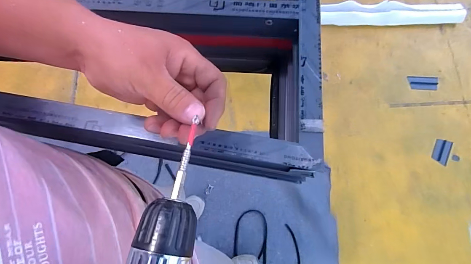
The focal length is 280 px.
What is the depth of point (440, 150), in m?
1.35
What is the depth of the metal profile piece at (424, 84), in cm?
147.2
